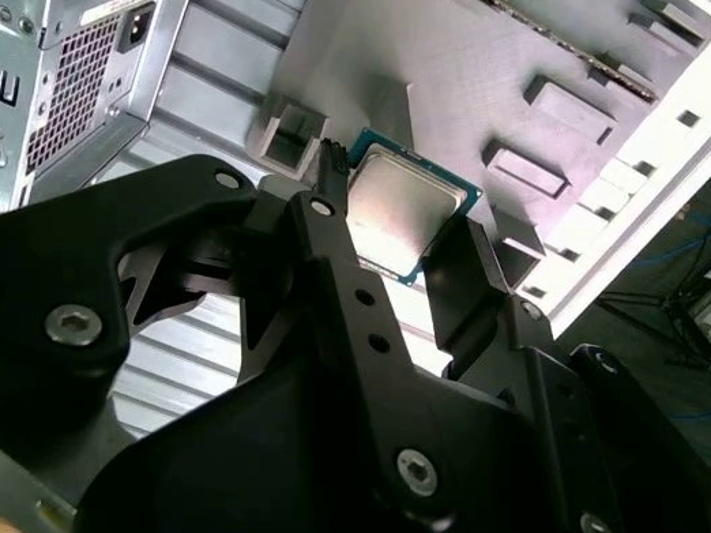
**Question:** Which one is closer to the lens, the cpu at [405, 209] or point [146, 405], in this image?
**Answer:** The cpu at [405, 209]

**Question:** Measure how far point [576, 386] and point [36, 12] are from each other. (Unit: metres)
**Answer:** 0.176 m

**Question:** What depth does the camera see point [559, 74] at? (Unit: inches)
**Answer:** 12.6 in

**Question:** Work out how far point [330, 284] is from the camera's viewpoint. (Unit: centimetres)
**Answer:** 9.1 cm

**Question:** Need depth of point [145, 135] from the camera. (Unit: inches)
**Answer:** 14.1 in

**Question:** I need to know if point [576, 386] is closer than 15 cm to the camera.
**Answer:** Yes

